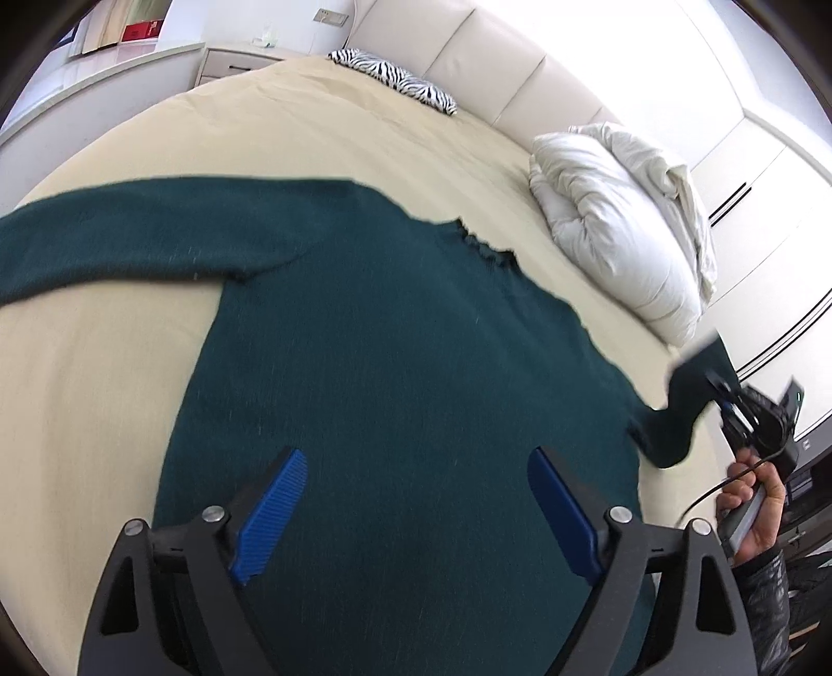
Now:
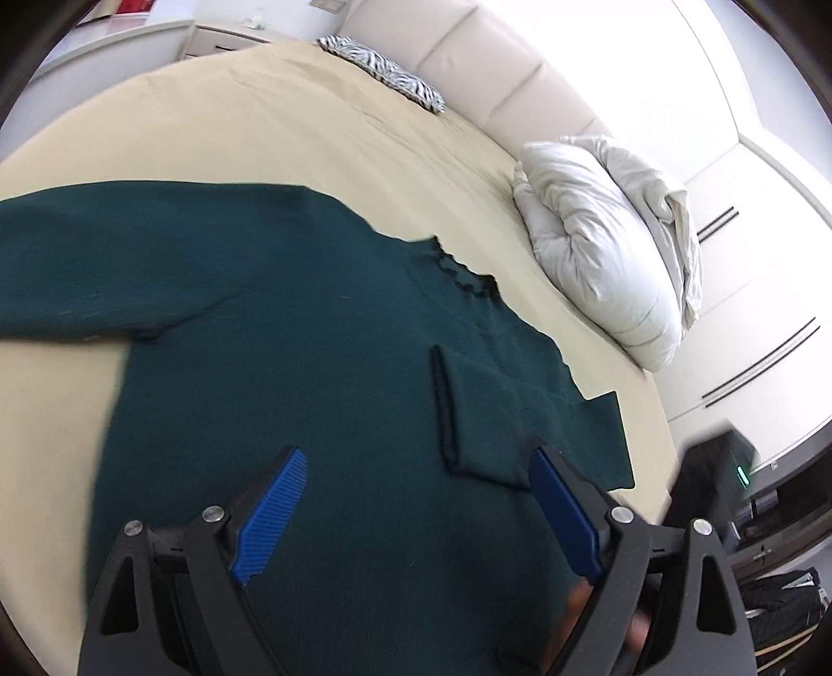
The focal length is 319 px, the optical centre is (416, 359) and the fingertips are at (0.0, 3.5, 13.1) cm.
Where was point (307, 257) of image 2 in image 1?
[359, 229]
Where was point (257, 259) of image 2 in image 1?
[320, 230]
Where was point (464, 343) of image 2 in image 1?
[490, 301]
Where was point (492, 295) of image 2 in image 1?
[512, 266]
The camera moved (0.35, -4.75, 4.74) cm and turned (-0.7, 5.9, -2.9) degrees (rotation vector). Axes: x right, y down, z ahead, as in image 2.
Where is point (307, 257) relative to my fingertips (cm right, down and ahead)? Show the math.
In image 1: (359, 229)
Lens distortion: too large to triangulate
Depth by eye ≈ 20.0 cm
Right of the camera ≈ -7.5 cm
Down from the camera ≈ -6.9 cm
From the fingertips = (right, down, depth) - fingertips = (-7.5, -6.9, 20.0) - (0.0, 3.5, 13.1) = (-7.5, -10.4, 6.9) cm
Is that point where the fingertips would close? no
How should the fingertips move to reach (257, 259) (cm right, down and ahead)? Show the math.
In image 1: (320, 230)
Lens distortion: too large to triangulate
Depth by eye ≈ 17.5 cm
Right of the camera ≈ -10.0 cm
Down from the camera ≈ -6.3 cm
From the fingertips = (right, down, depth) - fingertips = (-10.0, -6.3, 17.5) - (0.0, 3.5, 13.1) = (-10.0, -9.8, 4.4) cm
Is that point where the fingertips would close? no
